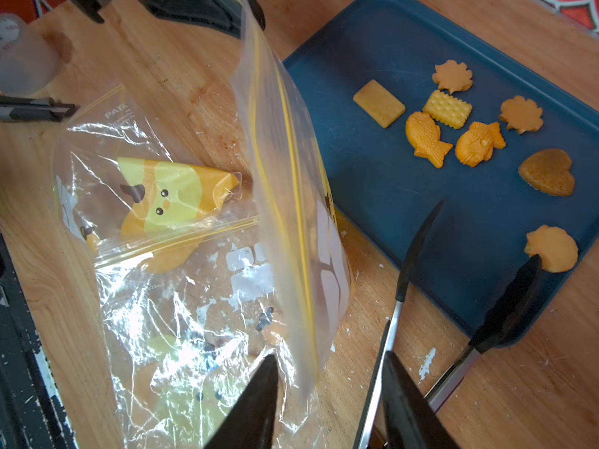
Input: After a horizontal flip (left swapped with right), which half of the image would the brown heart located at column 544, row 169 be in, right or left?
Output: left
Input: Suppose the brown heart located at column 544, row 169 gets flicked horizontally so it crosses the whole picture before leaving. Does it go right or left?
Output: left
